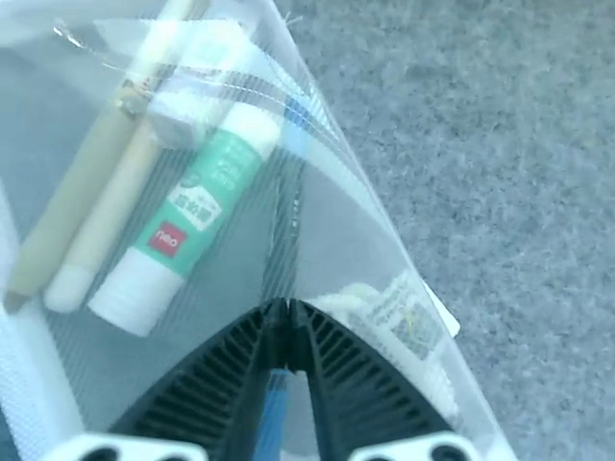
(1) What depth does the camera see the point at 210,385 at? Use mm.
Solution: 95 millimetres.
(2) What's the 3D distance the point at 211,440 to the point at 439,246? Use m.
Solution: Around 0.103 metres.
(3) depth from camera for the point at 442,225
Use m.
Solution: Estimated at 0.158 metres.
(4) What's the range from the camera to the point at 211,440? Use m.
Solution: Its depth is about 0.082 metres.
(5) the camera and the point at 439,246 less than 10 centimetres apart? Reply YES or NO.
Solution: NO
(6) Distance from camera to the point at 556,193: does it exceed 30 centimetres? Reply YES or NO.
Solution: NO
